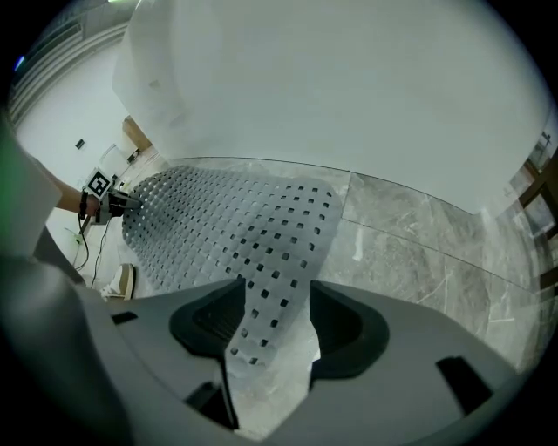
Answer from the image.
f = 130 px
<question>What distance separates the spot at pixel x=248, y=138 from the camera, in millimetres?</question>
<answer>318 mm.</answer>
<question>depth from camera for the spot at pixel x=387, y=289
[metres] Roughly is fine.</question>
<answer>0.15 m.</answer>
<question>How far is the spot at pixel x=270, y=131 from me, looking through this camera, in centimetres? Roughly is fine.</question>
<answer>28 cm.</answer>
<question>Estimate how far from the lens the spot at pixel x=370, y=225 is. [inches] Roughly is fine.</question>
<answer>8 in.</answer>
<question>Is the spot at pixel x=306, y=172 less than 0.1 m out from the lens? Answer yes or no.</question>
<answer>No.</answer>
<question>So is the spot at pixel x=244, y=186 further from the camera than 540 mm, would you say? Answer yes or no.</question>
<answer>No.</answer>
